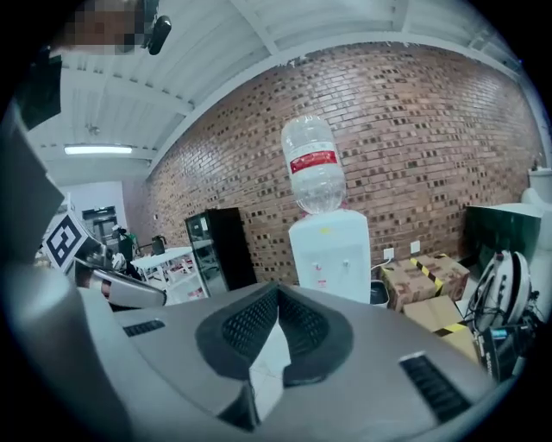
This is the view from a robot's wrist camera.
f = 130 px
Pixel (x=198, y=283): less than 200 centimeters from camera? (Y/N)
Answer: Y.
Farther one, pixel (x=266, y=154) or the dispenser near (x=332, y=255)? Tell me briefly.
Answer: Comparing pixel (x=266, y=154) with the dispenser near (x=332, y=255), the object at greater depth is pixel (x=266, y=154).
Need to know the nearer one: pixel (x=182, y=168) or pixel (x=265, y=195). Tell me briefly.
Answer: In the depth comparison of pixel (x=182, y=168) and pixel (x=265, y=195), the closer one is pixel (x=265, y=195).
